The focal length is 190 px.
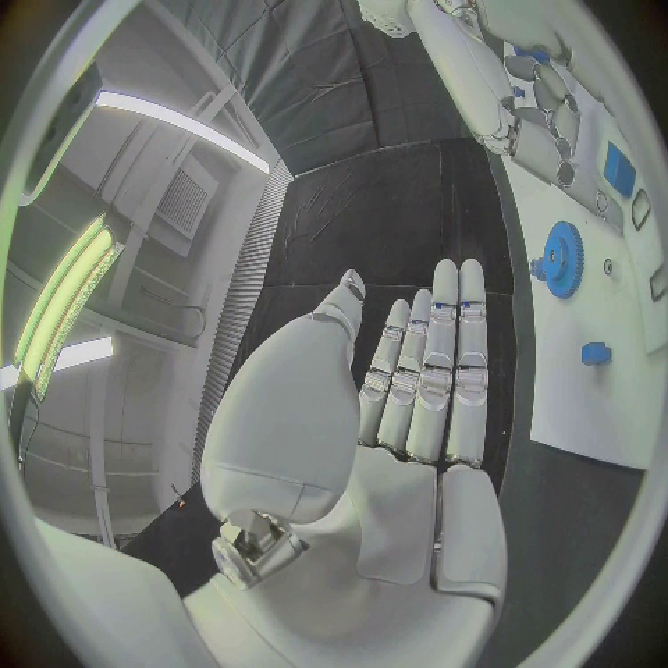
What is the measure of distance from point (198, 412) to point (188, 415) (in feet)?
0.69

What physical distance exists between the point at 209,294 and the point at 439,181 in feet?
6.50

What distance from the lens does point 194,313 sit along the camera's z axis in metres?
1.62

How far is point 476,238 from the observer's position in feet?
2.03

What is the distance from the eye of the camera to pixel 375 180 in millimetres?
921

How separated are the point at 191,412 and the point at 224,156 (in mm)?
2634

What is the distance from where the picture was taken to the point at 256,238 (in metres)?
1.40

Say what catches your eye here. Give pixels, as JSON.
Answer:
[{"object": "gear", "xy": [561, 259]}, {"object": "board", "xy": [613, 404]}]

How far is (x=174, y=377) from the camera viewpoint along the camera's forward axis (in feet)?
4.72

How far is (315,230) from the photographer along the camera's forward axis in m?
1.02

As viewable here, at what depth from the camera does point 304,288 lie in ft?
3.19

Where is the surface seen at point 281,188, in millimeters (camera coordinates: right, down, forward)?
(-475, -1016, 1381)

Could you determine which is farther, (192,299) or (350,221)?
(192,299)

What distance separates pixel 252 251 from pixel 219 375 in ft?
2.74

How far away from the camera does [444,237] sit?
683 millimetres

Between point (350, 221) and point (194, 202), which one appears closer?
point (350, 221)

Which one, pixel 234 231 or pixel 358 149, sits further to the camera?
pixel 234 231

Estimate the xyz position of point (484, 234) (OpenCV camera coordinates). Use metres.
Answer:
(0.624, -0.346, 0.605)
